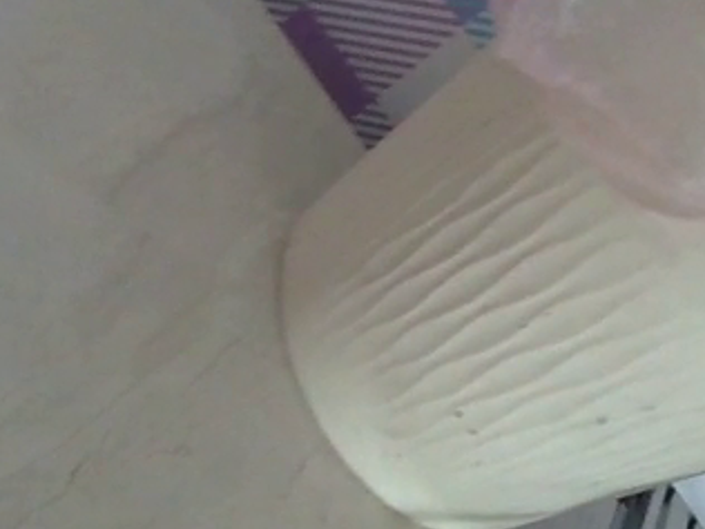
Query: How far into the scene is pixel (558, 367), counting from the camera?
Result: 34.4 cm
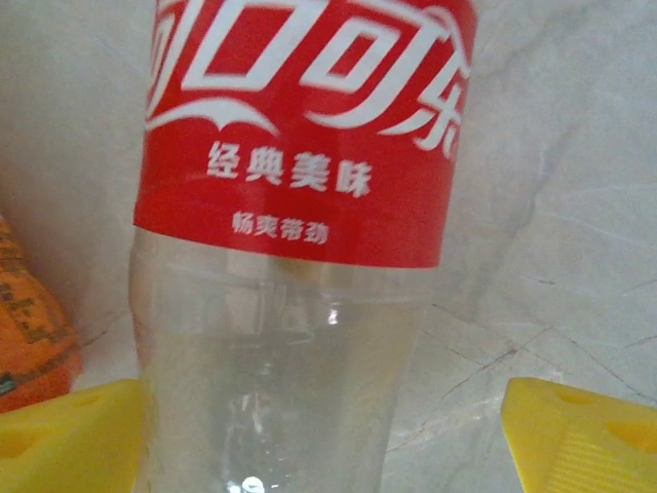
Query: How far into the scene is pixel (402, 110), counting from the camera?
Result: 6.1 cm
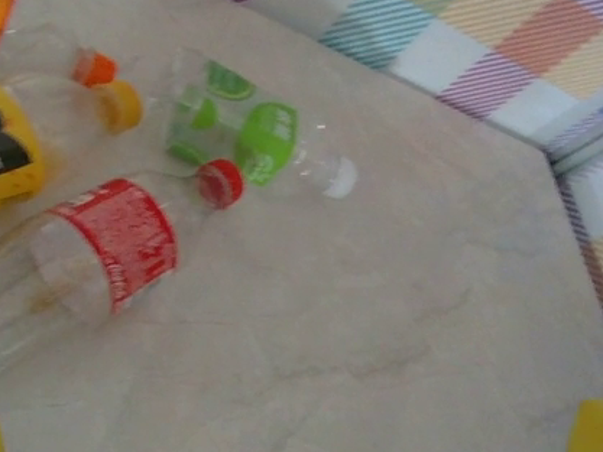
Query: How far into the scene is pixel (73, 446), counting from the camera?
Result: 27.1 cm
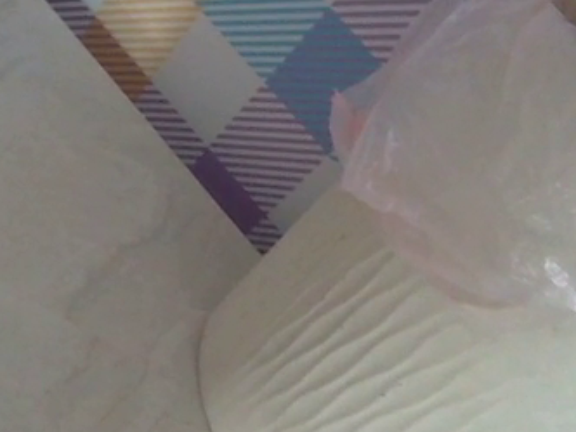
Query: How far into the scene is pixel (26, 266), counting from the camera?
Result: 41.7 cm
